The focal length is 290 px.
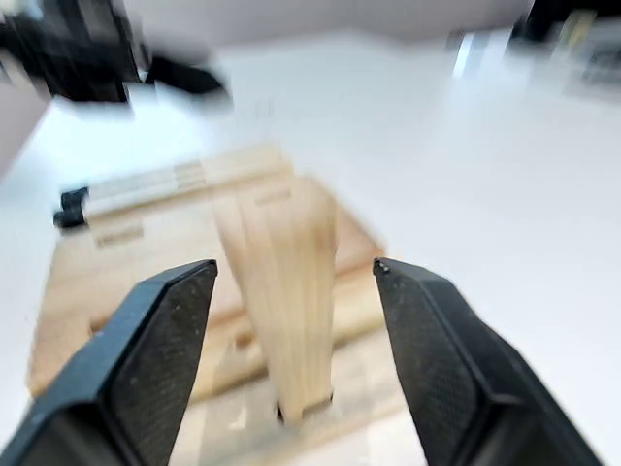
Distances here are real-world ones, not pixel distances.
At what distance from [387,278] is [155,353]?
66 millimetres

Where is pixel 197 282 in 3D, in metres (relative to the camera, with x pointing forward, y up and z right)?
(0.089, -0.010, -0.033)

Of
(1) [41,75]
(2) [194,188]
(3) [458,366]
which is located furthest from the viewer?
(2) [194,188]

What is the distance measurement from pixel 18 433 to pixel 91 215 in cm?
30.1

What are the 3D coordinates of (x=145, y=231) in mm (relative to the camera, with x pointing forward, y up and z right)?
(264, 16, -143)

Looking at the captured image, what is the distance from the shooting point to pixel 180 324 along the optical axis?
7.6 cm

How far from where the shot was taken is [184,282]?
0.263 ft

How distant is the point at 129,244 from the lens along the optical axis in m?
0.25

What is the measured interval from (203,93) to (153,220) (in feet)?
0.44

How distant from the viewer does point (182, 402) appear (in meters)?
0.08

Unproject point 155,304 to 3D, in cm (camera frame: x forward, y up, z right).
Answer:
(6.7, -1.2, -3.4)

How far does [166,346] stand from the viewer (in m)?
0.07

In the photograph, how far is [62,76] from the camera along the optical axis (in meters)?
0.16

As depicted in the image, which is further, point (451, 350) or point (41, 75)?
point (41, 75)

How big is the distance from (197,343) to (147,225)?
0.22m

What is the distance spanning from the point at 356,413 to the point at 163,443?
0.367 ft

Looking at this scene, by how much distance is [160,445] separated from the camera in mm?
65

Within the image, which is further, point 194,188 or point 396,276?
point 194,188

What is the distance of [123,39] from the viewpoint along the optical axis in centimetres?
16.1

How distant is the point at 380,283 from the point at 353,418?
0.09m

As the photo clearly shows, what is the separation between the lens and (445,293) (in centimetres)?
6.8

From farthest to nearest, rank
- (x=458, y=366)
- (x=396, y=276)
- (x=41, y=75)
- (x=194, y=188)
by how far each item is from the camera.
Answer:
(x=194, y=188) > (x=41, y=75) > (x=396, y=276) > (x=458, y=366)

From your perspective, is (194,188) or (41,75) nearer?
(41,75)
